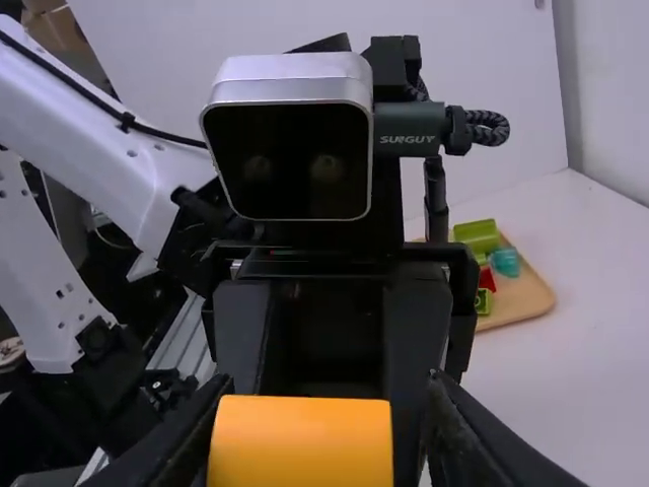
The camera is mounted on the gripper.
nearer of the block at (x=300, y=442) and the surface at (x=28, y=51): The block at (x=300, y=442).
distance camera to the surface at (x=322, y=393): 14.4 cm.
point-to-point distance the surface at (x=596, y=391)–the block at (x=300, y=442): 41.0 cm.
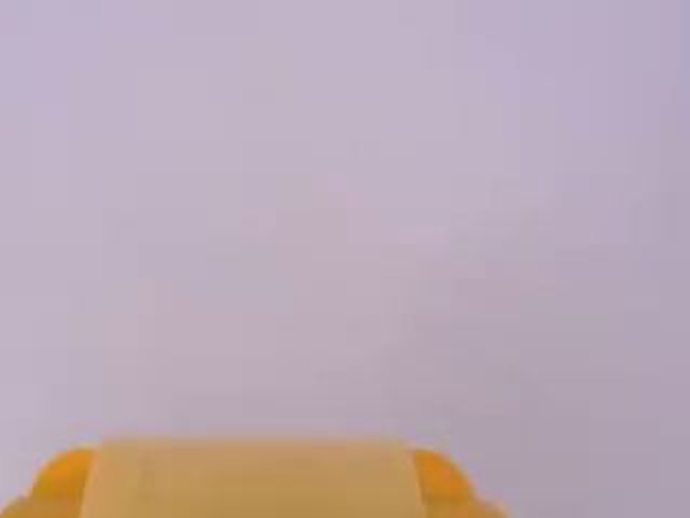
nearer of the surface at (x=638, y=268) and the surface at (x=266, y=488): The surface at (x=266, y=488).
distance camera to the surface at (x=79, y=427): 19.4 cm.
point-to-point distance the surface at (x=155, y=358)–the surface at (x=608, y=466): 12.2 cm.
